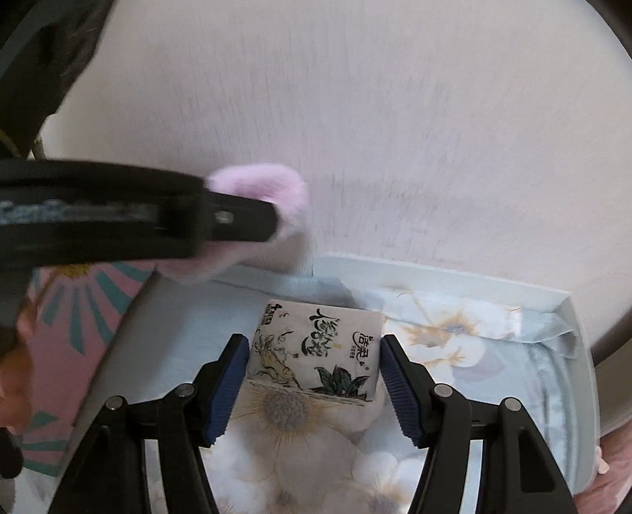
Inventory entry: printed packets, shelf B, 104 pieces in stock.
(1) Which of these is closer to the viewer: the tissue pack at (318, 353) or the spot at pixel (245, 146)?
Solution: The tissue pack at (318, 353)
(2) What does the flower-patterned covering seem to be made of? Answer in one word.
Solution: Fabric
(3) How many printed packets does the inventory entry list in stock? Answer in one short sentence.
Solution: The entry lists 104 pieces in stock.
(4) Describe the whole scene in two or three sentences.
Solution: A black gripper with blue pads holds a small white packet with dark printed writing and plant drawings above a pale floral cloth. Another black gripper arm and a fuzzy pink item are at the upper left, near a pink and teal patterned item. A plain whitish surface fills the background.
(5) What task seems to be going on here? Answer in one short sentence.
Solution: A gripper seems to be picking up or placing a small printed packet.
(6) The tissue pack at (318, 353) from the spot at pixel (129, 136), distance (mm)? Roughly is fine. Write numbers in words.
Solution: Two hundred eighty-five millimetres
